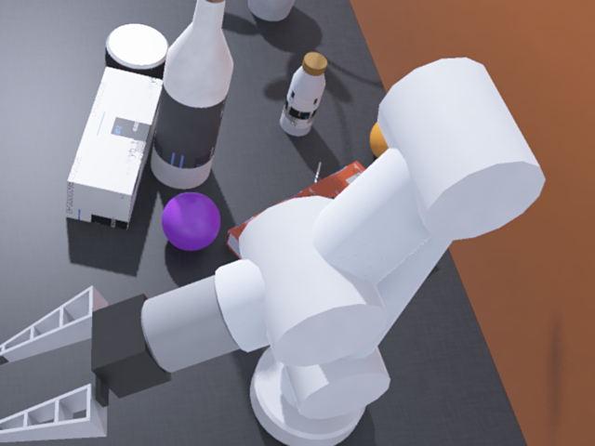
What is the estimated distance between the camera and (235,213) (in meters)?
1.191

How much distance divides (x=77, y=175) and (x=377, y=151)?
0.405 m

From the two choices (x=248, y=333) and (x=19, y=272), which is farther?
(x=19, y=272)

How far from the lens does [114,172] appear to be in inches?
43.31

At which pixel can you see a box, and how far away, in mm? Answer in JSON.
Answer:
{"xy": [113, 150], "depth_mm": 1119}

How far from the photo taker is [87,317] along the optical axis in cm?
83.1

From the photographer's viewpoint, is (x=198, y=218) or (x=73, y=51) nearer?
(x=198, y=218)

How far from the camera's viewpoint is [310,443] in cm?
100.4

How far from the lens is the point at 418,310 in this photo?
116.2cm

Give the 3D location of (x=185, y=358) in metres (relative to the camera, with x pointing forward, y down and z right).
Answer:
(0.778, 0.111, -0.092)

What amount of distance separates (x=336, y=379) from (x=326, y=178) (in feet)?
1.230

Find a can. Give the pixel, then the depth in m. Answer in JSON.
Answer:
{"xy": [137, 50], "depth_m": 1.274}

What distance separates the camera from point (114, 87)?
1179 millimetres

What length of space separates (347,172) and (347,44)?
0.921 feet

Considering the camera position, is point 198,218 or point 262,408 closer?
point 262,408

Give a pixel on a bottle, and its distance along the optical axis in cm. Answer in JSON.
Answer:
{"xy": [304, 95], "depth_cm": 123.1}

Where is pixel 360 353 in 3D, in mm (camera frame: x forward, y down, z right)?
(911, 125, 60)

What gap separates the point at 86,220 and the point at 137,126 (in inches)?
5.05

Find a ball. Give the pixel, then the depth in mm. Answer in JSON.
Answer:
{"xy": [191, 221], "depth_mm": 1090}

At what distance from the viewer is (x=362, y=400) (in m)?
0.968

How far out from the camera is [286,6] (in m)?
1.400
